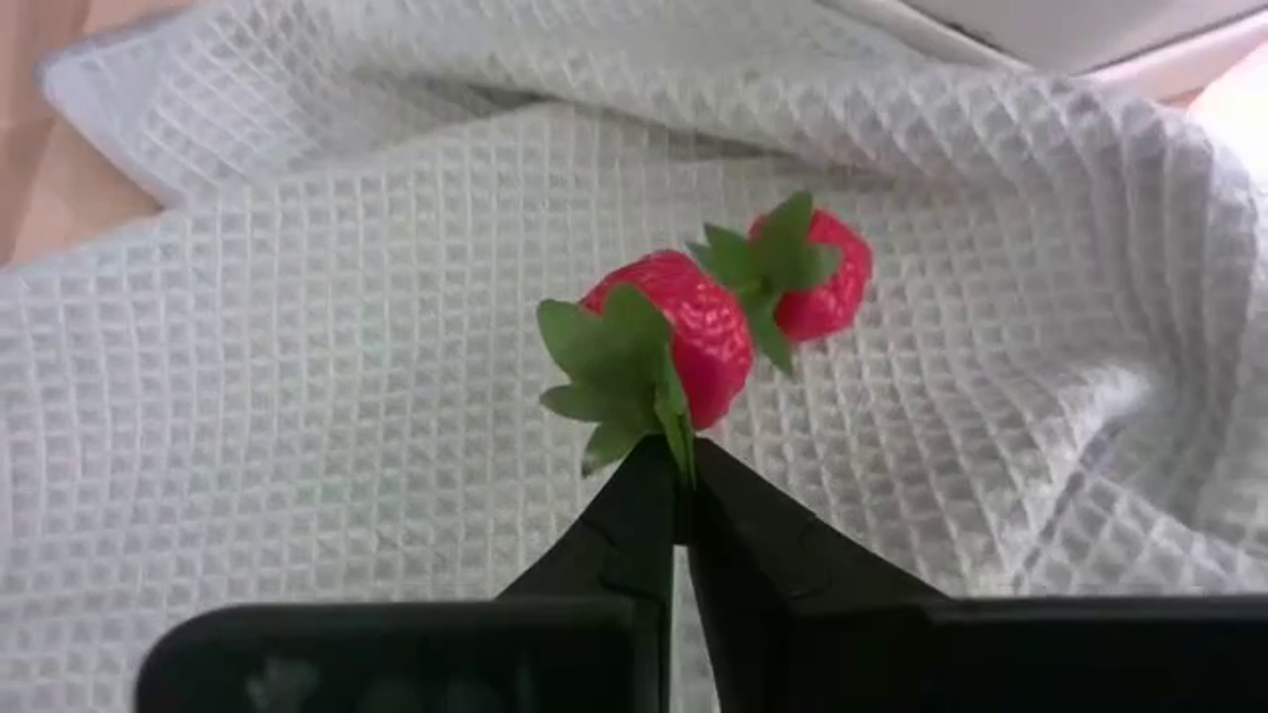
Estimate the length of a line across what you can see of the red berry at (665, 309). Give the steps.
Physical size ~ 3.3 cm
Edges: (625, 266), (739, 390)
Size in the image = sqrt((739 - 625)**2 + (390 - 266)**2) = 168 px
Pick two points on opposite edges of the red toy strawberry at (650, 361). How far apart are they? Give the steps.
Physical size ~ 3.7 cm
Edges: (562, 366), (752, 357)
Size in the image = sqrt((752 - 562)**2 + (366 - 357)**2) = 190 px
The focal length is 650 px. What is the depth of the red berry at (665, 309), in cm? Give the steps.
Depth = focal length * physical size / size in the image = 650 * 3.3 / 168 = 12.8 cm
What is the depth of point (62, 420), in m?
0.16
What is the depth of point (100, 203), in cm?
20.0
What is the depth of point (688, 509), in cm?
9.1
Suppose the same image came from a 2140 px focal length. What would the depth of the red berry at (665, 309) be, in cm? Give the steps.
Depth = focal length * physical size / size in the image = 2140 * 3.3 / 168 = 42.0 cm
